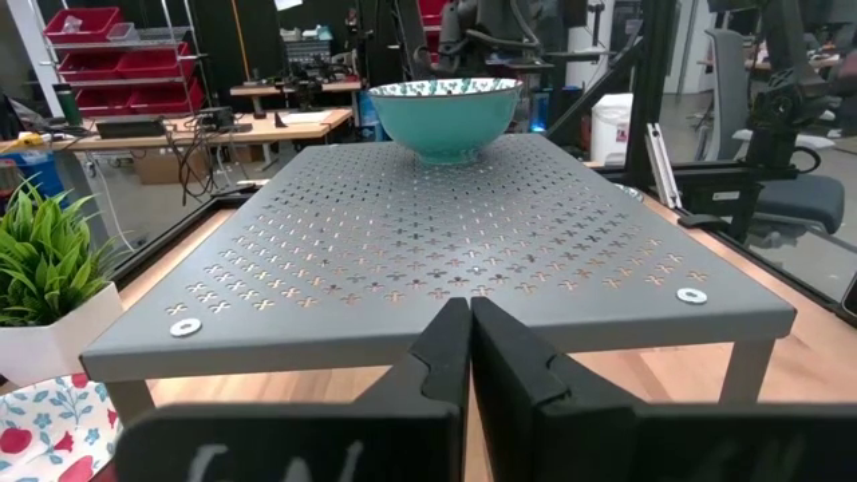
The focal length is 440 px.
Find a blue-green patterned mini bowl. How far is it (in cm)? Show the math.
Location: (445, 115)
Endpoints: (382, 124), (510, 119)
Span in the image = √((510 − 382)² + (124 − 119)²) = 128 px
Physical span ≈ 9.8 cm
Distance from the camera = focal length × physical span / span in the image = 440 × 9.8 / 128 = 33.7 cm
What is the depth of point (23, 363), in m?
0.33
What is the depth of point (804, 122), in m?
0.73
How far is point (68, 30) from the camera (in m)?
4.69
